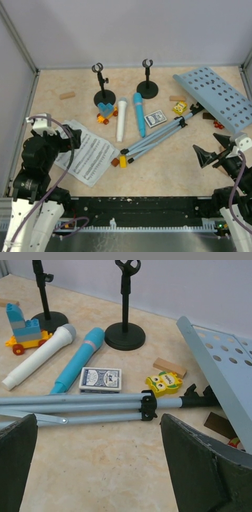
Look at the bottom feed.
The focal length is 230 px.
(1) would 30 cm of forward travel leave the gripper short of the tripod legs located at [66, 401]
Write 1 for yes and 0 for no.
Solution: 0
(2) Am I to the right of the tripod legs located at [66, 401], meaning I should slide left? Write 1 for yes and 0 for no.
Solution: 1
